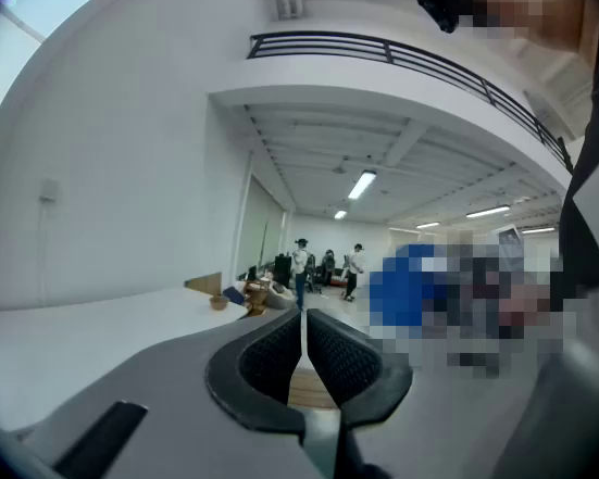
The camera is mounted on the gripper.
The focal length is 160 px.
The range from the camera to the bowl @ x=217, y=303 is 83 cm.
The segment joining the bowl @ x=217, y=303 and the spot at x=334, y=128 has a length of 212 cm.
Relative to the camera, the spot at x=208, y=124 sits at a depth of 119 cm.
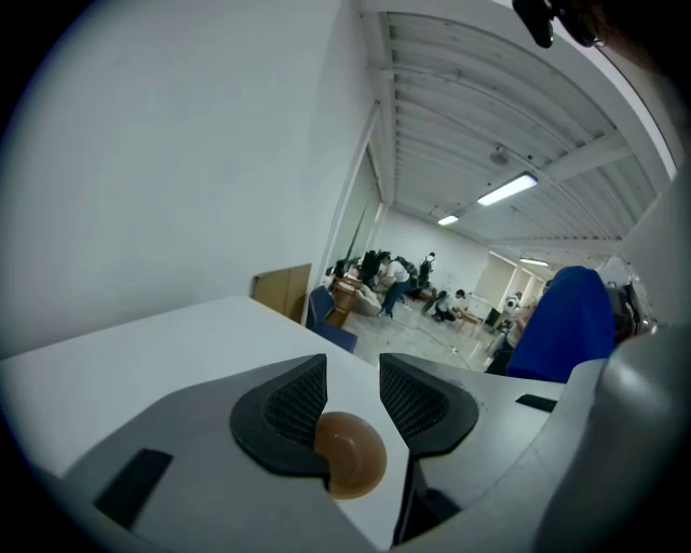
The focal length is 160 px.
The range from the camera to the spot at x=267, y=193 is 64 cm.
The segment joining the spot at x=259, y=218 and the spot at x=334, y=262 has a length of 204 cm.
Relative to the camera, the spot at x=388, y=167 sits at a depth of 272 cm.
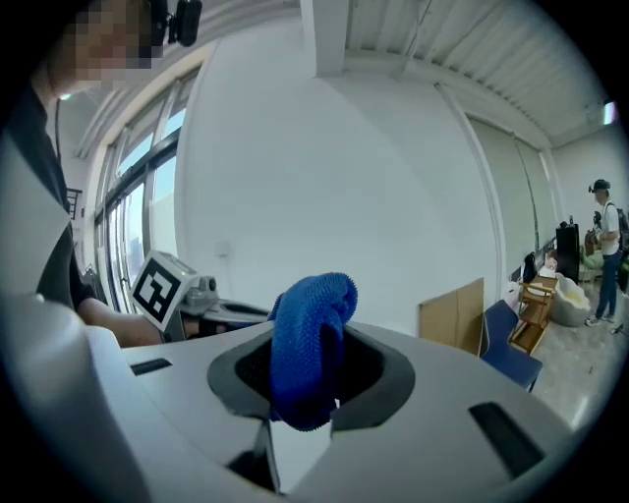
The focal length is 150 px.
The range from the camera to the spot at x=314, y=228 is 76 cm.
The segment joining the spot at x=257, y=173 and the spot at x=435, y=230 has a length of 110 cm.
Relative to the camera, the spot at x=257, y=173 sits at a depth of 76 cm.
